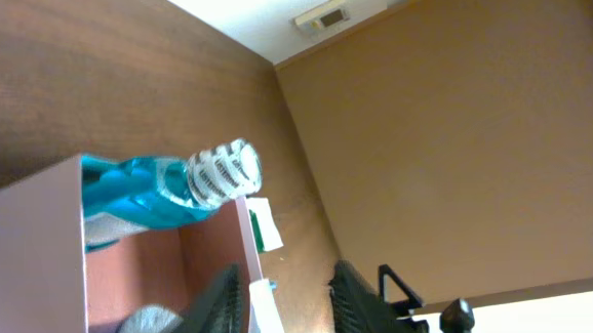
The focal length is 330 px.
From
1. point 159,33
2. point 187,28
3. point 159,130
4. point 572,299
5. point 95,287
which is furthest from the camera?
point 572,299

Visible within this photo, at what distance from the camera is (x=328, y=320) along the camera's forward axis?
2.404 feet

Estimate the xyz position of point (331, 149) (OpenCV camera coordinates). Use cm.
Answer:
(10.6, -5.3, 101.6)

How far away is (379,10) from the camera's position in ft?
3.018

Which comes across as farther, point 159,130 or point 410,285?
point 410,285

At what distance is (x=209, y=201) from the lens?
0.602ft

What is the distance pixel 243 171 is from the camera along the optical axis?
176 mm

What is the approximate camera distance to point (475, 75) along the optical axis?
875 millimetres

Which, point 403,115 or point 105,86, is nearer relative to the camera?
point 105,86

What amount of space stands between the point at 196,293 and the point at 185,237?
0.207ft

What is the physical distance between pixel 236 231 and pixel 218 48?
0.444m

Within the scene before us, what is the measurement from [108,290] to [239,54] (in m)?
0.614

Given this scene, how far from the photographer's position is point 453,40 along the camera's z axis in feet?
2.909

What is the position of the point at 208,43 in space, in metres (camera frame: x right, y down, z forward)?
(-0.168, -0.235, 0.627)

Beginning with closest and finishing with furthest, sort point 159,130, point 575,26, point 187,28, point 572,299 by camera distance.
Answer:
point 159,130 < point 187,28 < point 575,26 < point 572,299

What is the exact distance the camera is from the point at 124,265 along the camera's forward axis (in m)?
0.296

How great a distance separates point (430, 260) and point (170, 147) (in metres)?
0.812

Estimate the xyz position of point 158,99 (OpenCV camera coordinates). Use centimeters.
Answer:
(-18.0, -8.7, 42.7)

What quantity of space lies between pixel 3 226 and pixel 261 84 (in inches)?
27.52

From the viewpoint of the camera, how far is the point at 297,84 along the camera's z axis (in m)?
1.039

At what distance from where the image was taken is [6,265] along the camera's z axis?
187 millimetres

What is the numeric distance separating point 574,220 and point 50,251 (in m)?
1.054
